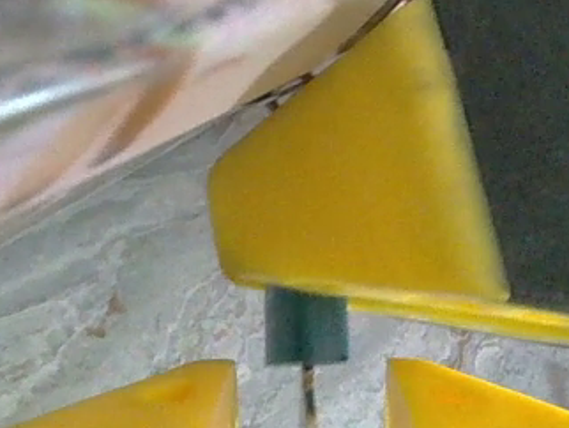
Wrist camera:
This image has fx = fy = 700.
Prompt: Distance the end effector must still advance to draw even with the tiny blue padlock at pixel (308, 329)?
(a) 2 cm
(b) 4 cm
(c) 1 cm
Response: (c) 1 cm

